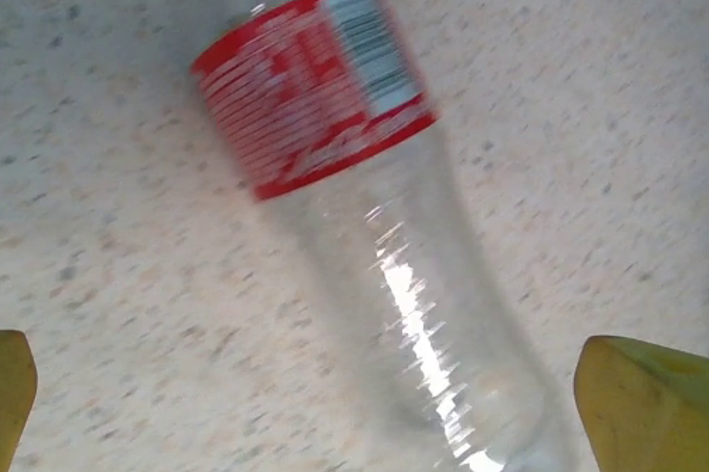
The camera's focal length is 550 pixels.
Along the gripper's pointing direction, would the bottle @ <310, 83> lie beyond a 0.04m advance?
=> yes
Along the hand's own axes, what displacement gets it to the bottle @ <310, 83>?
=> 0.001m right; 0.022m up; 0.081m forward
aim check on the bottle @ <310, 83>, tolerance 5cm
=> yes
